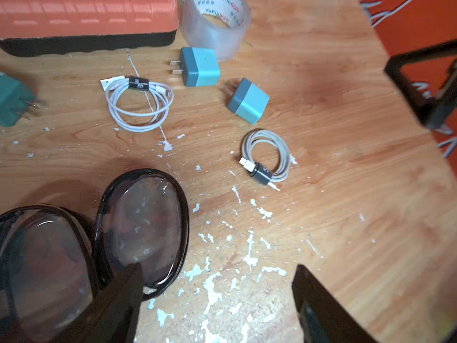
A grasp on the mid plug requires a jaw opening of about 4.3 centimetres.
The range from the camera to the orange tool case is 18.8 centimetres.
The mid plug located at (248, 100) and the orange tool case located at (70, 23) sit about 20.2 centimetres from each other.
